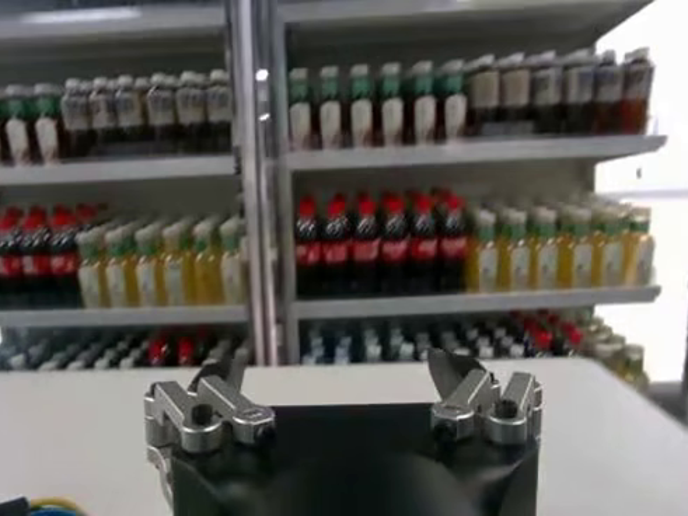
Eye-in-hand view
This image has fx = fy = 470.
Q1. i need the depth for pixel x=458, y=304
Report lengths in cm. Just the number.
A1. 112.4

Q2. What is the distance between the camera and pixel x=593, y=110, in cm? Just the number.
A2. 111.3

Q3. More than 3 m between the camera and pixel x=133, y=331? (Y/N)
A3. N

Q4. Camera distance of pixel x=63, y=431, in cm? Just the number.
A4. 47.4

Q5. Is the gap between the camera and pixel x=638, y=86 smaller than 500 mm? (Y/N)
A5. N

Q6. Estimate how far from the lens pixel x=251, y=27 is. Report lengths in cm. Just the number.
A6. 94.0

